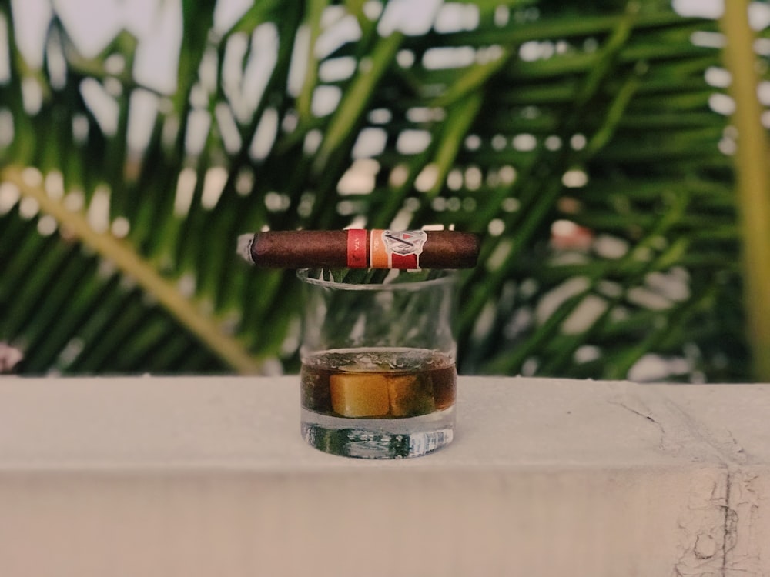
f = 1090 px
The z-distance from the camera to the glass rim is 568 millimetres.
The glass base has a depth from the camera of 554 millimetres.
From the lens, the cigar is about 544 millimetres away.
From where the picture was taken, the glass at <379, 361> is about 573 millimetres away.
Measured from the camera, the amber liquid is 545 millimetres away.
